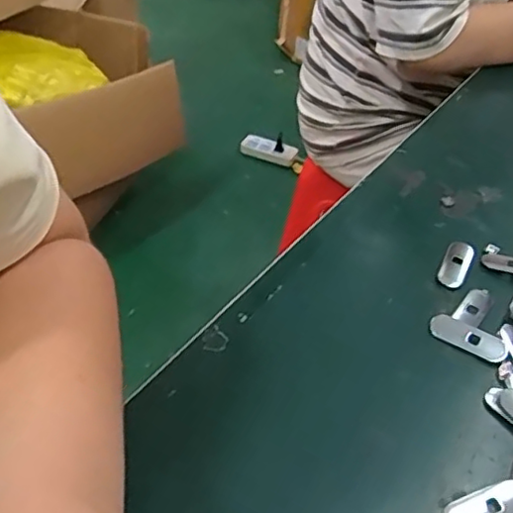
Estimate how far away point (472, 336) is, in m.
0.39
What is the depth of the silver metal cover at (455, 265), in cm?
44.8
